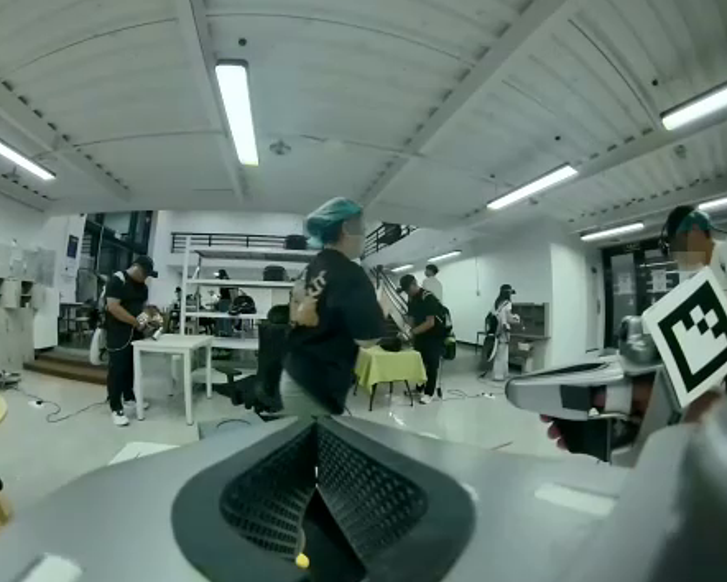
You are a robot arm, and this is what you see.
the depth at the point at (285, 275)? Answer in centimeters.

Roughly 317 centimeters

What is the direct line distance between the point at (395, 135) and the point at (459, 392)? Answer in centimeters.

Roughly 328 centimeters

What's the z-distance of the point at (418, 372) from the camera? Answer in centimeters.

Roughly 273 centimeters

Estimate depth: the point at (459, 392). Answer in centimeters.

Roughly 328 centimeters

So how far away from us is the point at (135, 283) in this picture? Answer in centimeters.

Roughly 173 centimeters

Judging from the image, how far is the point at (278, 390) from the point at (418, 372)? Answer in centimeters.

Roughly 161 centimeters

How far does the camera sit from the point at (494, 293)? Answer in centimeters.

Roughly 518 centimeters

